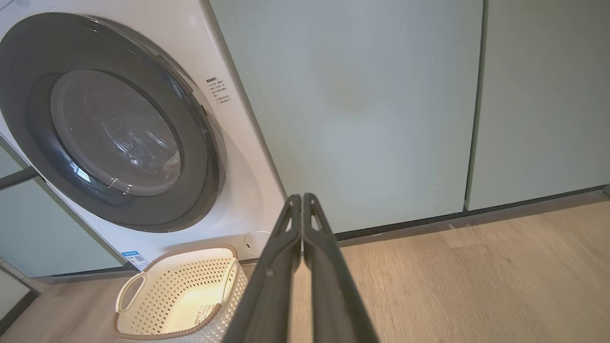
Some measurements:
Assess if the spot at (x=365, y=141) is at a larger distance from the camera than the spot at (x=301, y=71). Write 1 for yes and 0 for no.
1

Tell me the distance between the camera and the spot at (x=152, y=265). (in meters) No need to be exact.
Approx. 0.63 m.

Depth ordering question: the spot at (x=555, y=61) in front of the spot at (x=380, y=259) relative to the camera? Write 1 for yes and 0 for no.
1

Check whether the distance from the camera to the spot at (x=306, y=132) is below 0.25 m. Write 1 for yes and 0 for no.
0

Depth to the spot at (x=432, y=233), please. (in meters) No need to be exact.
Approx. 0.64 m.

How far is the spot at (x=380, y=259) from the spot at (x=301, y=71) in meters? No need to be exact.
Approx. 0.51 m.

